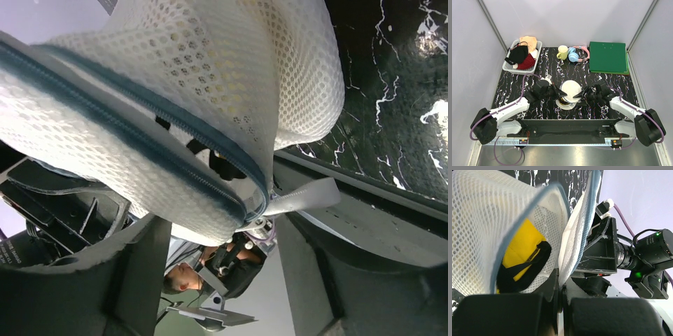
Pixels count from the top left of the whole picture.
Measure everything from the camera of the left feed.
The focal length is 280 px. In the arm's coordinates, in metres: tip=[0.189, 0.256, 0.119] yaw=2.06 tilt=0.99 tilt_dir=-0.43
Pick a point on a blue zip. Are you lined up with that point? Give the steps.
Blue zip: pixel (140, 133)
Where the gripper would land if lowered straight down: (325, 120)
Gap right in the picture ≈ -0.029 m
Gap up in the picture ≈ 0.074 m (as if seen from straight overhead; perspective puts the point's pixel below the landing spot)
Picture right, in the arm's axes = (cos(yaw), sin(yaw)) = (cos(2.06), sin(2.06)) = (-0.470, 0.883)
Picture up, in the arm's axes = (-sin(yaw), cos(yaw)) = (-0.883, -0.470)
Move = gap right * picture right + gap up * picture up = -0.029 * (-0.470, 0.883) + 0.074 * (-0.883, -0.470) = (-0.052, -0.060) m
New position = tip + move = (0.189, 0.256) + (-0.052, -0.060) = (0.137, 0.196) m
Distance to move = sqrt((-0.052)^2 + (-0.060)^2) = 0.079 m
Lined up (within 0.02 m)? 0.079 >= 0.02, so no
